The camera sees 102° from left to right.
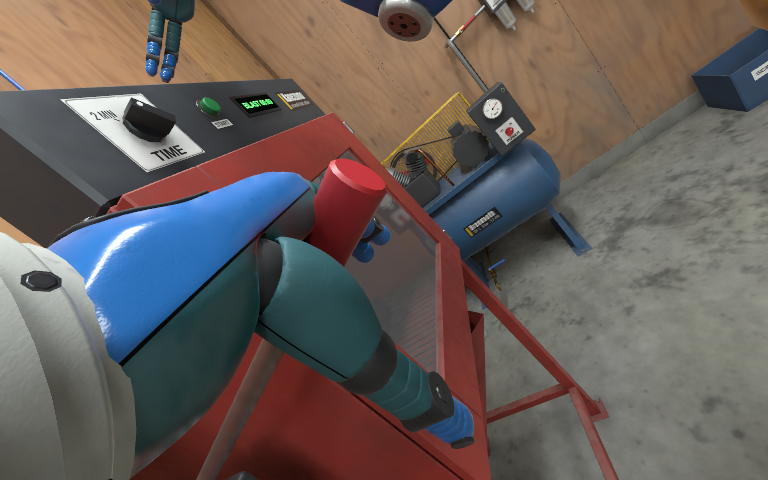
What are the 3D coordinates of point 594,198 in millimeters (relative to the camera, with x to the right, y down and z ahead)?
(1283, -253, 1917)

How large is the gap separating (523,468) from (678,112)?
2.11 m

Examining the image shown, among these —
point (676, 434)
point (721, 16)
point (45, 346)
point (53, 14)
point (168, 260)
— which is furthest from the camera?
point (721, 16)

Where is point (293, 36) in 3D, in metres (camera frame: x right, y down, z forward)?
(-0.559, -1.257, 1.943)

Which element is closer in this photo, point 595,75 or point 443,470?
point 443,470

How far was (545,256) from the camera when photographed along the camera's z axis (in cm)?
186.0

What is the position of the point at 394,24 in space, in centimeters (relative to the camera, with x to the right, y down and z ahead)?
(1.8, -37.4, 54.6)

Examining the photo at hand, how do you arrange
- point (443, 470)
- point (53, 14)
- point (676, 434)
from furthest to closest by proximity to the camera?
point (53, 14), point (676, 434), point (443, 470)

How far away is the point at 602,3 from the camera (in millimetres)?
1667

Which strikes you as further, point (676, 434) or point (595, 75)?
point (595, 75)

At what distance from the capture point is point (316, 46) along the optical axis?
195.0 cm

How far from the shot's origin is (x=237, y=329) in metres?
0.07

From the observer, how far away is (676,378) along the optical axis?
1001mm

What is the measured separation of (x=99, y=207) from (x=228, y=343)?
0.921 feet

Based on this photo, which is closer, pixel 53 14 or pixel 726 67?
pixel 53 14

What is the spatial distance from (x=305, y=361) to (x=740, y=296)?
5.021 feet

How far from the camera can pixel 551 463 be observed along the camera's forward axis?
42.56 inches

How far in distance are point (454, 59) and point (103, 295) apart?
2.18 meters

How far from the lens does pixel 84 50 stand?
101.7 cm

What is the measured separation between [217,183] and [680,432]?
1.33 m

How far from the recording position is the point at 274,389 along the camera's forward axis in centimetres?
33.8

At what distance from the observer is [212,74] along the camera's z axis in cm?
151.2

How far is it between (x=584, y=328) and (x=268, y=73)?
7.438 feet
